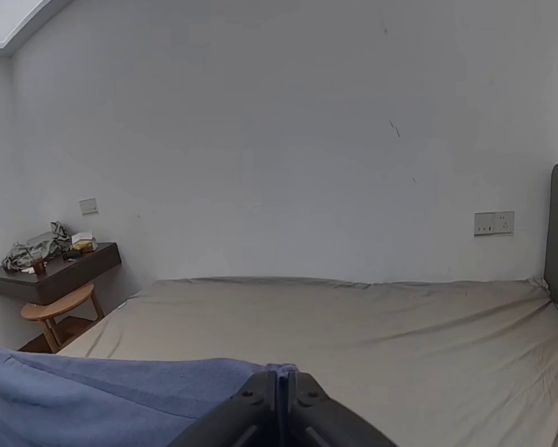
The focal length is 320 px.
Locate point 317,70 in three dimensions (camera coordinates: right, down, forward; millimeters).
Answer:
(154, -613, 1198)

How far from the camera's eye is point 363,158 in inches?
48.85

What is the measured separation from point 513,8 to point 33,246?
9.156ft

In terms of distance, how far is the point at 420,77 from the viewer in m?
1.075

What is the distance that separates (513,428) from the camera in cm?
50.9

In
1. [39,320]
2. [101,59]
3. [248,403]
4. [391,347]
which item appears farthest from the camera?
[101,59]

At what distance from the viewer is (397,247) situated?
50.87 inches

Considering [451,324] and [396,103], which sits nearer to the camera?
[451,324]

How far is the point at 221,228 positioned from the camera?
1550 mm

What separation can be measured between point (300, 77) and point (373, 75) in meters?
0.292

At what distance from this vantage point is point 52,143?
1819 mm

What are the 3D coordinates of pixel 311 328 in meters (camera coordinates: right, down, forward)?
(0.117, 0.374, 1.108)

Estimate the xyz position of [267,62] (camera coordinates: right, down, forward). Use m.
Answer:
(-0.048, -0.678, 1.250)

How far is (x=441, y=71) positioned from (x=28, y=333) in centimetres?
302.1

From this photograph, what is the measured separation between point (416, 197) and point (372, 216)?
199mm

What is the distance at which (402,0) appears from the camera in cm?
100.3

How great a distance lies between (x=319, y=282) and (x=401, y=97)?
86.6cm

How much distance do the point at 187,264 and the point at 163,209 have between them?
32.0 centimetres

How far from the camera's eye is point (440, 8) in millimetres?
962

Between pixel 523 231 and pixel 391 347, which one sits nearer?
pixel 391 347

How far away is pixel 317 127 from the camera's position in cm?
126.6

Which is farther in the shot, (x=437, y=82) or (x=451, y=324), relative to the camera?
(x=437, y=82)

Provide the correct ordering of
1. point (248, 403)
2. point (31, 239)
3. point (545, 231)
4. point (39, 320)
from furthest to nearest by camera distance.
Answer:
point (31, 239) > point (39, 320) > point (545, 231) > point (248, 403)
